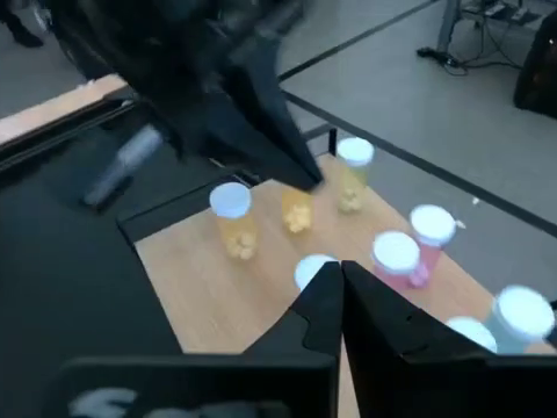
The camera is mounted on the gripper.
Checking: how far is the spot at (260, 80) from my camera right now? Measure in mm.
192 mm

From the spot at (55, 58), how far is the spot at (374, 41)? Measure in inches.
90.9 in

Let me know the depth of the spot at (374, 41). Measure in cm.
270.2 cm

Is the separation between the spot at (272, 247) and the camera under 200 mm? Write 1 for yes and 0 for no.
0

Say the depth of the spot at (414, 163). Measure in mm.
1804 mm

